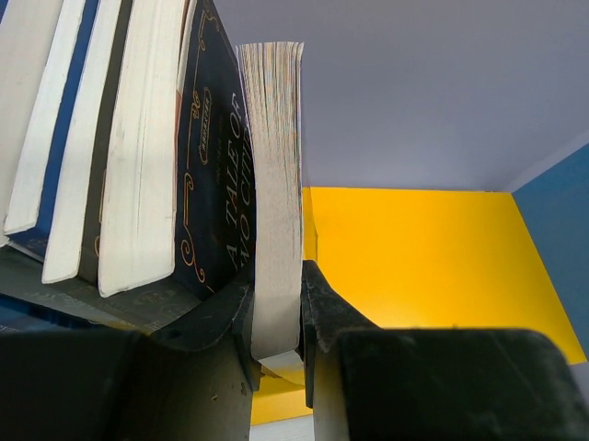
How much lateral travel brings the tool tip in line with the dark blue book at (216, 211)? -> Left 0.023 m.
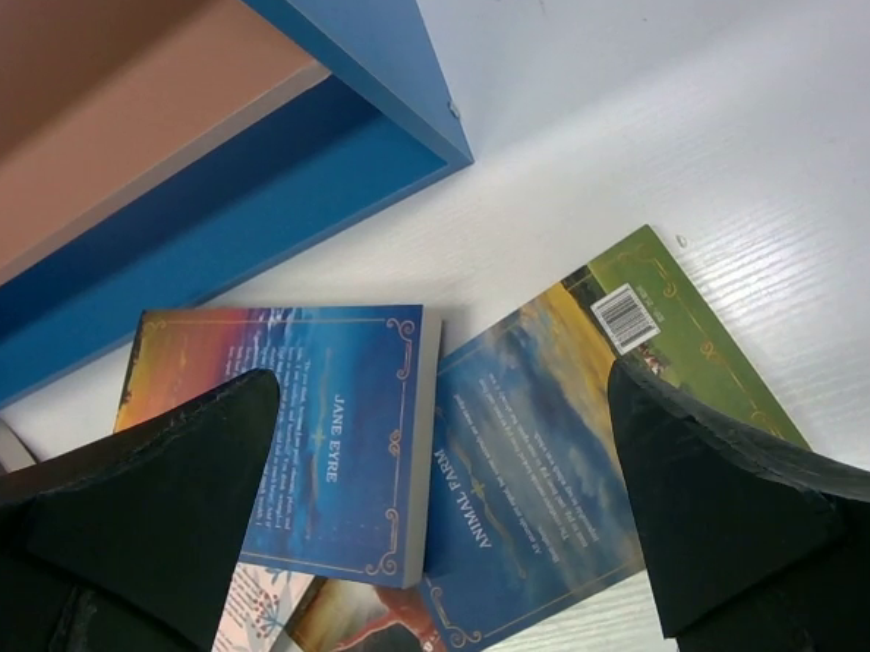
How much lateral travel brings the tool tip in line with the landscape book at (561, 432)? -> Right 0.058 m.
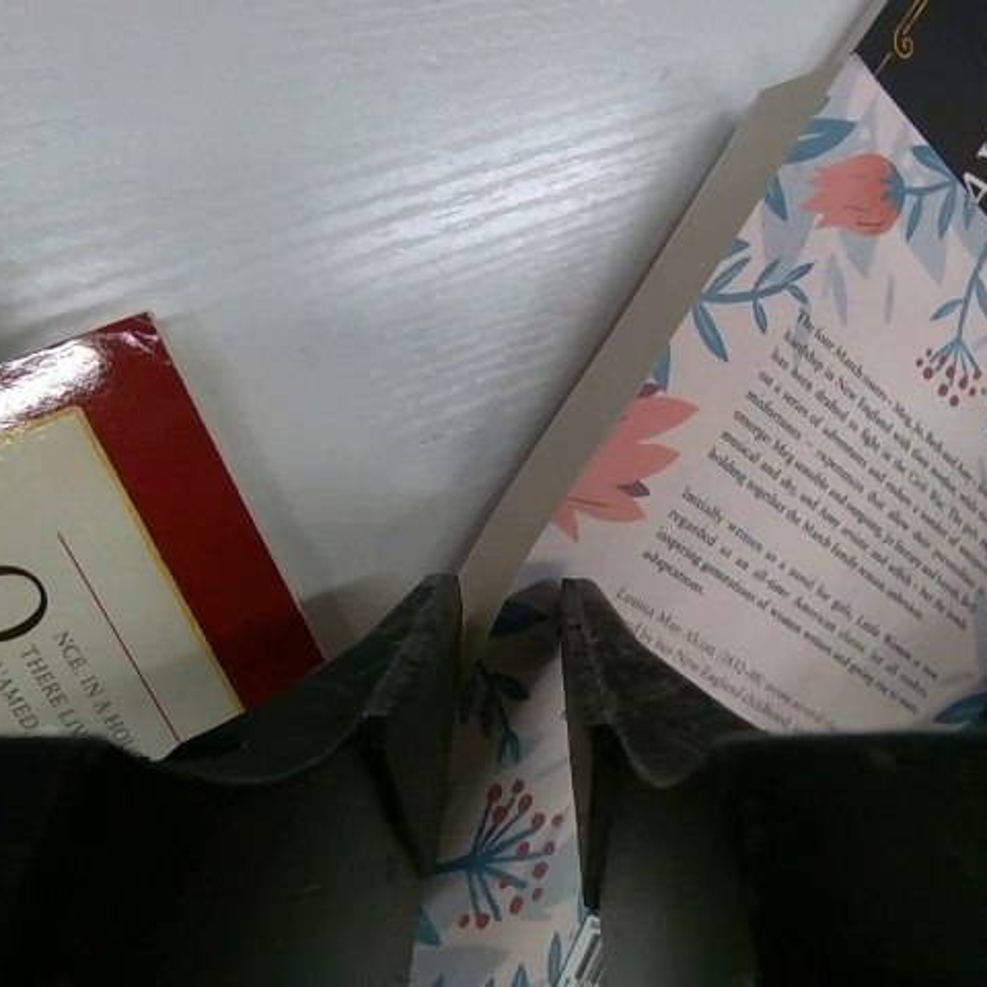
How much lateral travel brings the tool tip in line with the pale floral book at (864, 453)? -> Right 0.073 m.
